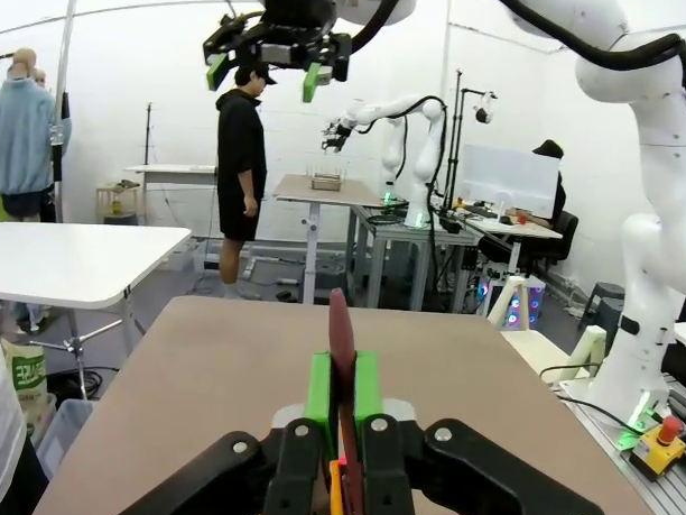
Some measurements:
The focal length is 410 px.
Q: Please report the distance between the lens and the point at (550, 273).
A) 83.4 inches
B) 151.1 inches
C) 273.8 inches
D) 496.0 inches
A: B) 151.1 inches
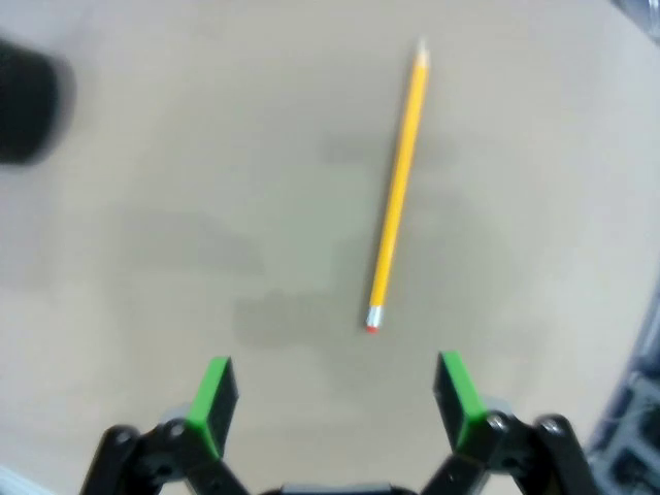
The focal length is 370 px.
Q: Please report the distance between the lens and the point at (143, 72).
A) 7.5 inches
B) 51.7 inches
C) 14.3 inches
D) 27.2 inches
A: A) 7.5 inches
